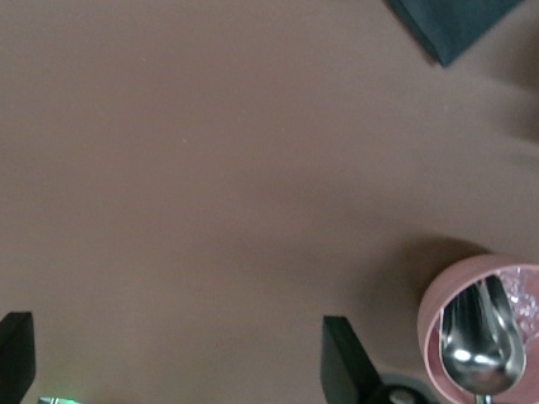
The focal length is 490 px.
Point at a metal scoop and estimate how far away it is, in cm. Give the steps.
Pixel: (481, 337)
Endpoints: (442, 360), (518, 326)
Size in pixels = √((518 - 442)² + (360 - 326)²) = 83 px
Physical size ≈ 9.8 cm
Distance from the camera = focal length × physical size / size in pixels = 490 × 9.8 / 83 = 57.9 cm
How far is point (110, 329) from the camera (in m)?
0.65
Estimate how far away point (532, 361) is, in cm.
60.9
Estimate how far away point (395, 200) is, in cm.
60.7
